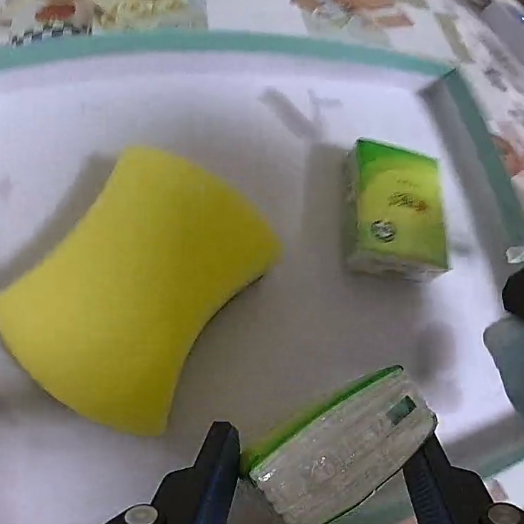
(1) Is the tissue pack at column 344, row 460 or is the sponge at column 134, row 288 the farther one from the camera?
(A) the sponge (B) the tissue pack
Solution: (A) the sponge
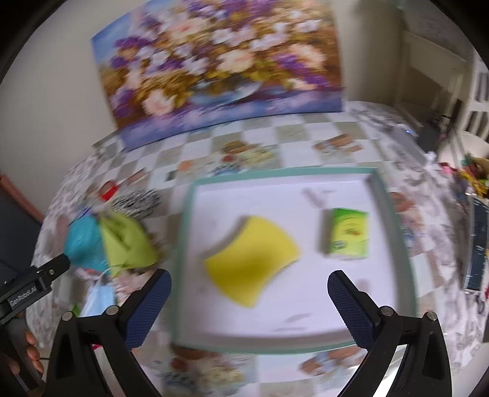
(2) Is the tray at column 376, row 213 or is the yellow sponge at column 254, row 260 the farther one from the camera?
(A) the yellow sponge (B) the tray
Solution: (B) the tray
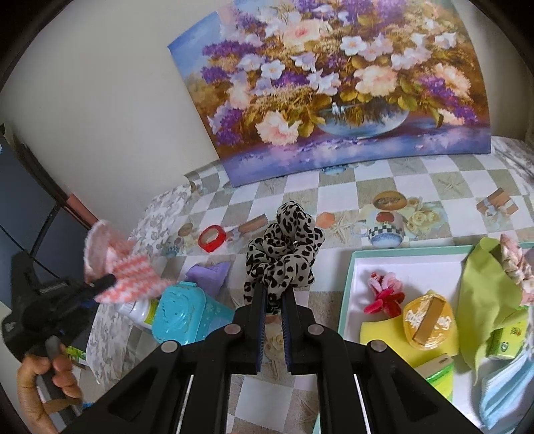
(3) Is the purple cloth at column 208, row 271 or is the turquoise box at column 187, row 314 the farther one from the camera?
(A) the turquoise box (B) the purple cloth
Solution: (B) the purple cloth
